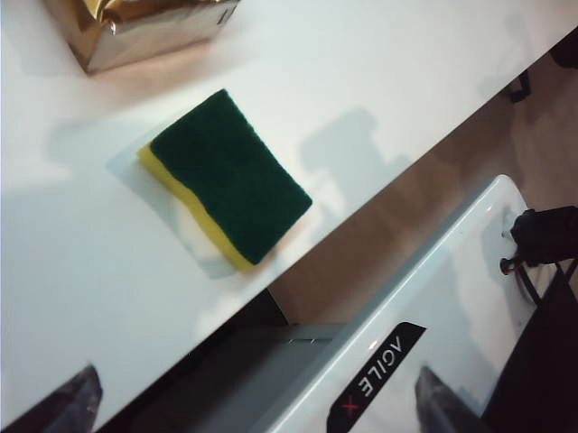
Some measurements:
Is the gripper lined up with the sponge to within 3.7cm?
No
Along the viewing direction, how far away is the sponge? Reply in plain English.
26.2cm.
